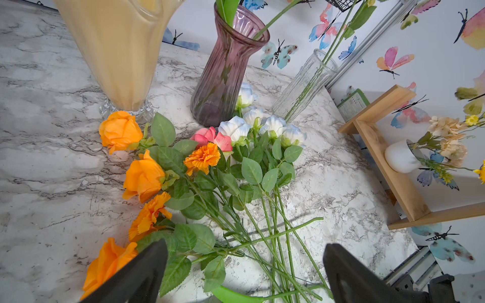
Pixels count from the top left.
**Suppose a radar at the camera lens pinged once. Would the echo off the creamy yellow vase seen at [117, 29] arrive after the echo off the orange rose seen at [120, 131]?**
no

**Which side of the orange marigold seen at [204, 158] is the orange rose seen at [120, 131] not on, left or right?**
right

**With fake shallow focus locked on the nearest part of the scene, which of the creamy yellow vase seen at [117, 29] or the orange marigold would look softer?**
the orange marigold

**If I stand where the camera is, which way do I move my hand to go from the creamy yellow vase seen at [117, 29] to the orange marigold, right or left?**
right

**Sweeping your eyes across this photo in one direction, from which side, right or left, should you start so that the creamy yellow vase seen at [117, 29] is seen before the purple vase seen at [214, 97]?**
left

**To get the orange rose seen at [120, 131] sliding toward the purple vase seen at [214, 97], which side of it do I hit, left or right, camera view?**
left

